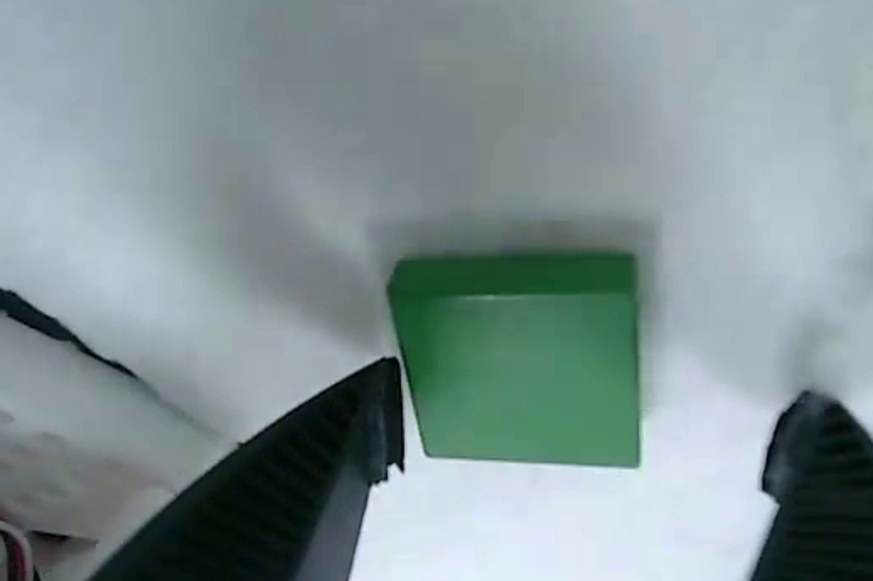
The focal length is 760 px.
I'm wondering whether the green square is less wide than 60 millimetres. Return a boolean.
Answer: true
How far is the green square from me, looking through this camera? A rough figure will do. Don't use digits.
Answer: one hundred thirteen millimetres
